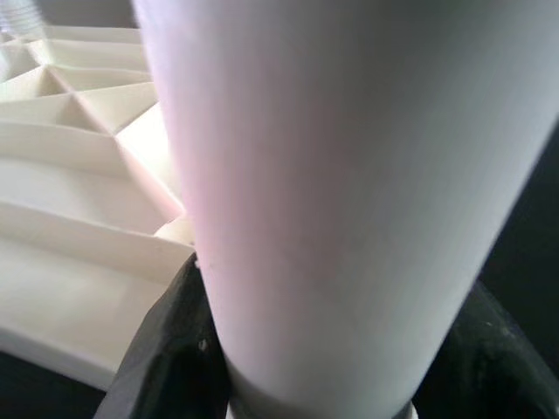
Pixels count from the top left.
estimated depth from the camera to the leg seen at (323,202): 1.8 in.
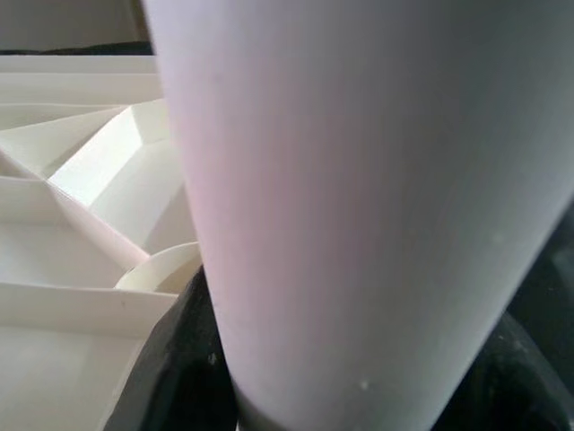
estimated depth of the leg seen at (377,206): 1.8 in.
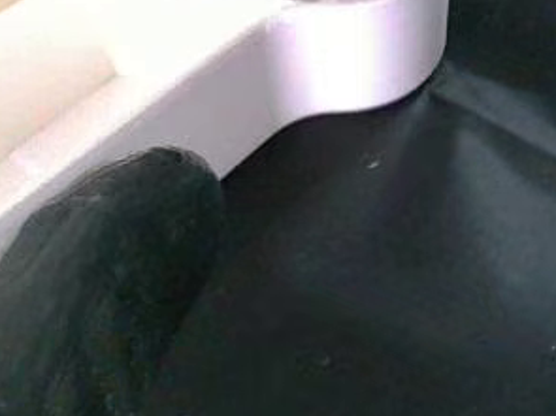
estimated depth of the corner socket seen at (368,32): 6.5 in.
